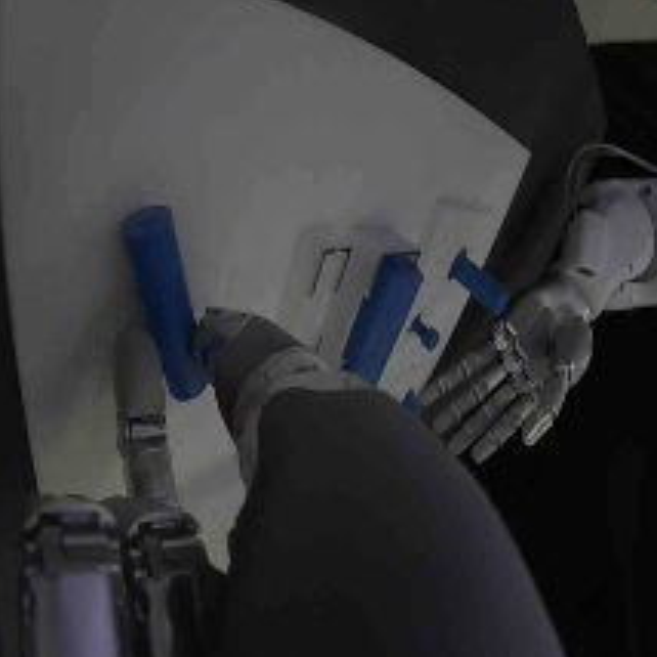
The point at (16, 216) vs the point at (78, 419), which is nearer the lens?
The point at (16, 216)
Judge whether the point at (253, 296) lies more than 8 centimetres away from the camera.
Yep
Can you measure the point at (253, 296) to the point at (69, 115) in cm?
About 9.4 centimetres
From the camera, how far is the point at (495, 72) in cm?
About 25.9 centimetres
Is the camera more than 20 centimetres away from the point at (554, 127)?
Yep
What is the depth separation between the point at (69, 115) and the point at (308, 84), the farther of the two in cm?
About 5.8 centimetres
